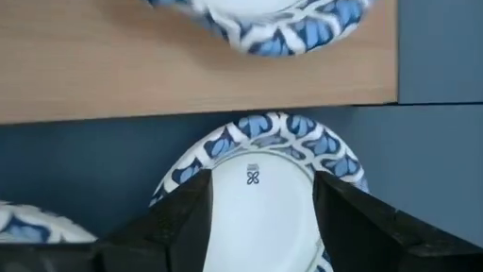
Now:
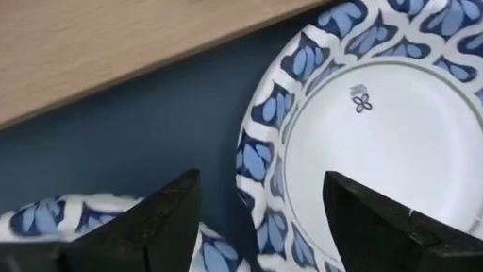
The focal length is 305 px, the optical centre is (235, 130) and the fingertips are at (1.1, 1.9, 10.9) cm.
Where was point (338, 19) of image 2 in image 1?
[252, 125]
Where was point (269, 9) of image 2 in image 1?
[206, 105]
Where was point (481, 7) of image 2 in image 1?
[337, 145]
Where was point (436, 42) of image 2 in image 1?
[309, 155]
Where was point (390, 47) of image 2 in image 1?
[281, 147]
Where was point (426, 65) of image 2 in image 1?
[301, 165]
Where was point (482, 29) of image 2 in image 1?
[335, 158]
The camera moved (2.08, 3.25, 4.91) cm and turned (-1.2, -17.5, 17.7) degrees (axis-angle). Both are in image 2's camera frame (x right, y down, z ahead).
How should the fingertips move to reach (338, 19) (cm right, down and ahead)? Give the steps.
Match in image 1: (252, 125)
Lens distortion: small
Corrected for the turn = (252, 125) rotated by (1.2, 17.5, -17.7) degrees = (345, 98)
Disparity in y = 98 - 19 = 79 px
Pixels from centre = 98 - 130 = -32 px
Depth = (focal length · move down - pixels from centre · move ahead) / disparity = (305 · 3.25 - (-32) · 4.91) / 79 = (991.25 - (-157.12)) / 79 = 1148.37 / 79 = 14.5 cm
Right of the camera = (x - centre x) · depth / focal length = (338 - 235) · 14.5 / 305 = 4.9 cm
Down from the camera = (y - centre y) · depth / focal length = (19 - 130) · 14.5 / 305 = -5.3 cm
From the fingertips = (right, down, depth) - fingertips = (4.9, -5.3, 14.5) - (1.1, 1.9, 10.9) = (3.8, -7.2, 3.6) cm
Is that point where the fingertips would close? no
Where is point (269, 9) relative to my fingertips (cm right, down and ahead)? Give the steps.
Match in image 1: (206, 105)
Lens distortion: small
Corrected for the turn = (206, 105) rotated by (1.2, 17.5, -17.7) degrees = (291, 94)
Disparity in y = 94 - 9 = 85 px
Pixels from centre = 94 - 130 = -36 px
Depth = (focal length · move down - pixels from centre · move ahead) / disparity = (305 · 3.25 - (-36) · 4.91) / 85 = (991.25 - (-176.76)) / 85 = 1168.01 / 85 = 13.7 cm
Right of the camera = (x - centre x) · depth / focal length = (269 - 235) · 13.7 / 305 = 1.5 cm
Down from the camera = (y - centre y) · depth / focal length = (9 - 130) · 13.7 / 305 = -5.4 cm
From the fingertips = (right, down, depth) - fingertips = (1.5, -5.4, 13.7) - (1.1, 1.9, 10.9) = (0.4, -7.3, 2.8) cm
Is that point where the fingertips would close? no
